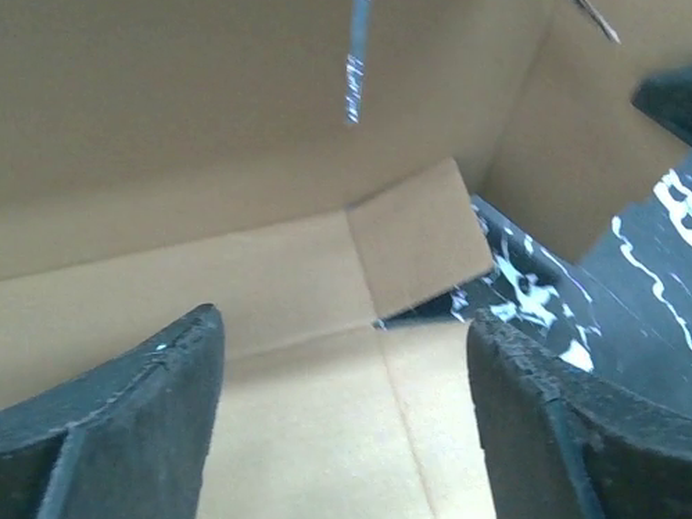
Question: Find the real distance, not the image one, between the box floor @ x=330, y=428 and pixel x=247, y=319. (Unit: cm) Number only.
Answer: 5.8

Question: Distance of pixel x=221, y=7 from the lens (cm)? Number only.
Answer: 16.7

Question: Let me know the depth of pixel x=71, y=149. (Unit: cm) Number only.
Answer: 20.0

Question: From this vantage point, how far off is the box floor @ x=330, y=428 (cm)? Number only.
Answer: 24.2

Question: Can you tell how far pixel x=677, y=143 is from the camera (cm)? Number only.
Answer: 19.7

